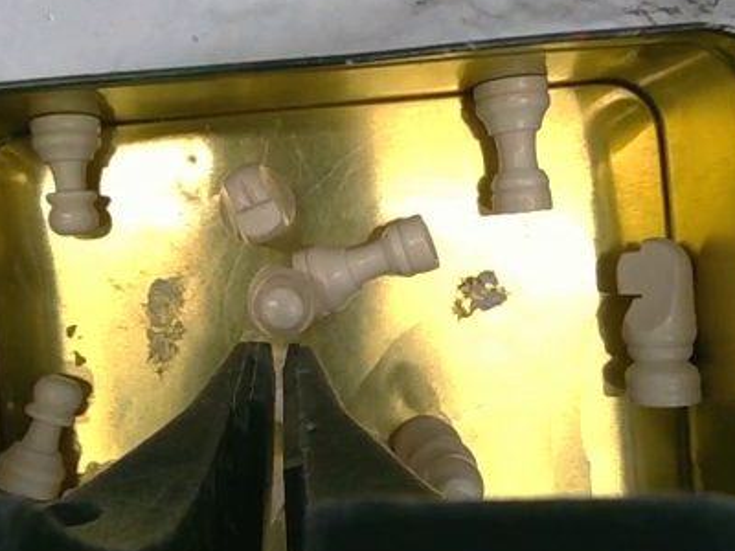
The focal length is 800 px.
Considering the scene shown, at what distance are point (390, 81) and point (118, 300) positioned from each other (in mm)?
84

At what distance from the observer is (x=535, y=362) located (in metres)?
0.203

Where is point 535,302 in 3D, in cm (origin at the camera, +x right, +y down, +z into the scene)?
(4.1, 0.7, 20.2)

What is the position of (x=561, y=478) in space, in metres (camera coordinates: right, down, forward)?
(0.048, 0.051, 0.204)

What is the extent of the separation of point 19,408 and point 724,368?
0.537 feet

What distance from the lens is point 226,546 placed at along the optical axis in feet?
0.301

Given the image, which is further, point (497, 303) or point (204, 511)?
point (497, 303)

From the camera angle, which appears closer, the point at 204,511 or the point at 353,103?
the point at 204,511

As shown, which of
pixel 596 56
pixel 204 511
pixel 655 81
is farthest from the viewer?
pixel 655 81

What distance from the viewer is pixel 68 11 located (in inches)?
7.59

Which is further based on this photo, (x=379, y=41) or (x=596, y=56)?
(x=379, y=41)

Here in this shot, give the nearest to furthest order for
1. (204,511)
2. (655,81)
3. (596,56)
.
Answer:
(204,511) → (596,56) → (655,81)

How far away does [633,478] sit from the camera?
0.674 ft

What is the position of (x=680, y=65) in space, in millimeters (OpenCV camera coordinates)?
(66, -44, 172)

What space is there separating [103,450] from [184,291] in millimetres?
44

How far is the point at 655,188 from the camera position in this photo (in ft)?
0.663

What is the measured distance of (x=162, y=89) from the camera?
152 millimetres

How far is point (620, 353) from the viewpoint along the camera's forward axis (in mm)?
204

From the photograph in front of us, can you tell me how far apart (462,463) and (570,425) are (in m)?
0.044

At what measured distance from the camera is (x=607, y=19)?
20.5 cm

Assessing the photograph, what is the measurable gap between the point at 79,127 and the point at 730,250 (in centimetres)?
14.5

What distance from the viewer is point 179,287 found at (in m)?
0.194

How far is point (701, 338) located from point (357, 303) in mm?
80
